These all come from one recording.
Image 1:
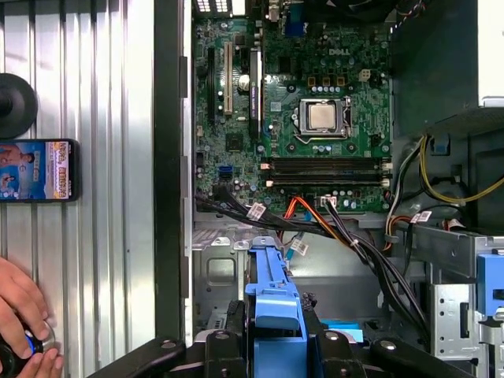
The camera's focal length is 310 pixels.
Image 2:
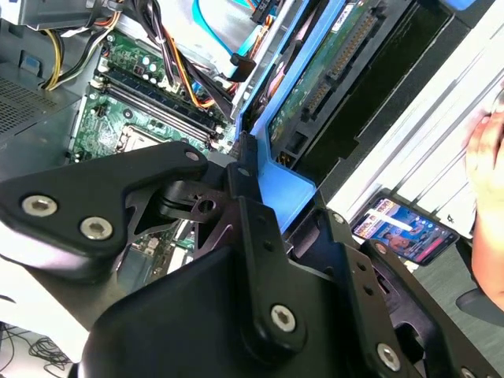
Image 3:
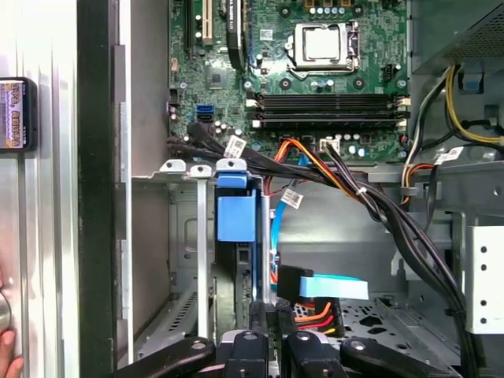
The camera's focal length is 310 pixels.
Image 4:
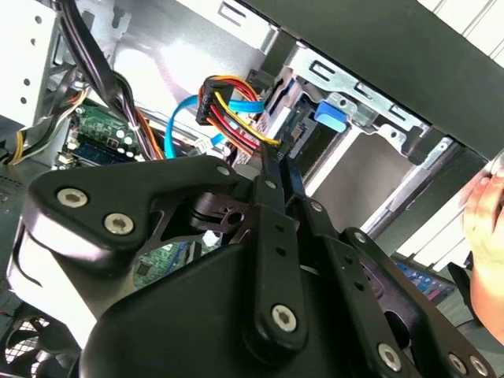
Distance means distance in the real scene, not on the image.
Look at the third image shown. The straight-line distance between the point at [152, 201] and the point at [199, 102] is 11.4 centimetres.
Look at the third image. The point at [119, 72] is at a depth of 16.9 centimetres.
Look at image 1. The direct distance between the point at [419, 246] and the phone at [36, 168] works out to 46.1 centimetres.
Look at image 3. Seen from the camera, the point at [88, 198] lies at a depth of 16.5 centimetres.
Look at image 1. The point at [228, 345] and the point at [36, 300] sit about 39.3 centimetres from each other.
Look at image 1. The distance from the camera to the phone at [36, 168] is 38.8 centimetres.
